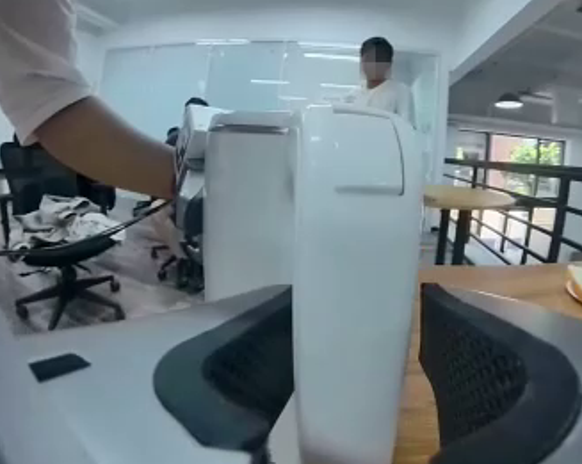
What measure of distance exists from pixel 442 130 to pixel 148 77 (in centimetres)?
450.3

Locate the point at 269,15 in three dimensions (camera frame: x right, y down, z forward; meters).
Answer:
(-0.462, -2.925, 3.018)

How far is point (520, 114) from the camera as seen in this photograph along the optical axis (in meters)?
3.917

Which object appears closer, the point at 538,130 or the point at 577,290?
the point at 577,290

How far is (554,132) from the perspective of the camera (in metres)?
4.003

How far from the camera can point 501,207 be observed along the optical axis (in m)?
1.143

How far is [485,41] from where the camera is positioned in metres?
1.645

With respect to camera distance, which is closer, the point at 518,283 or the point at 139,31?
the point at 518,283

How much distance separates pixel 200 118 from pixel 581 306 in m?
0.644

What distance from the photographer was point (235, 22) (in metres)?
3.168

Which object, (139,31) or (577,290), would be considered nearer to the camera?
(577,290)

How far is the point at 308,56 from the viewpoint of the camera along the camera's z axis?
3.066 m

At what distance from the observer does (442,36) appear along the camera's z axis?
8.242ft

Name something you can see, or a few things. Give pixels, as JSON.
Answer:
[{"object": "upright handle", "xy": [356, 287]}]

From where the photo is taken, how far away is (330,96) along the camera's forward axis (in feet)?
10.453

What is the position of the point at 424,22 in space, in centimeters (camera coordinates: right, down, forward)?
(165.5, -271.1, 250.8)

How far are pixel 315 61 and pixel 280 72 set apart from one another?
20.00 inches

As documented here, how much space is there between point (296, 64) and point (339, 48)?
0.619 m
